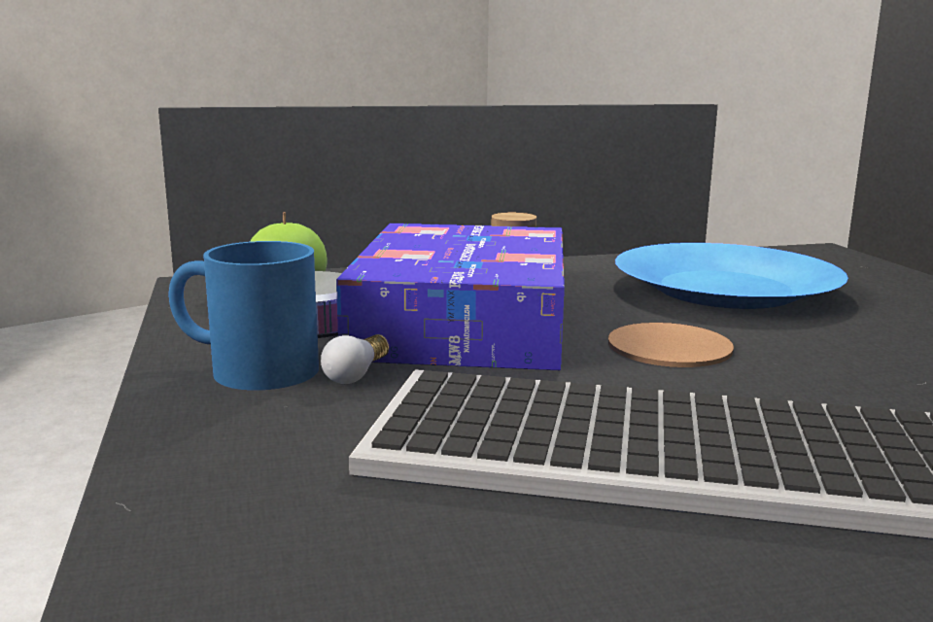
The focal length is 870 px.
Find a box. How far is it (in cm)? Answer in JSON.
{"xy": [459, 295], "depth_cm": 60.3}
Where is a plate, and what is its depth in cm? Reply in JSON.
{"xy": [730, 274], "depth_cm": 86.6}
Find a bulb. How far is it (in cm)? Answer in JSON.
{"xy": [352, 357], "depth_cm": 56.8}
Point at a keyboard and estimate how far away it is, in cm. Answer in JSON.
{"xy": [660, 451], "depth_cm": 45.8}
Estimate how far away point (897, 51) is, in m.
0.956
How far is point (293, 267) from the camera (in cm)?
56.0
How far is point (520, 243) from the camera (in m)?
0.724
